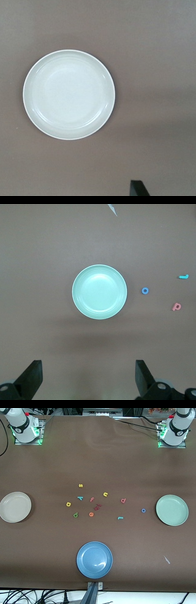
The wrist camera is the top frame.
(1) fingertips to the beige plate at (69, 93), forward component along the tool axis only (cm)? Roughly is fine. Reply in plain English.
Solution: Projected onto the approach axis, the distance from the fingertips to the beige plate at (69, 93) comes to 37 centimetres.
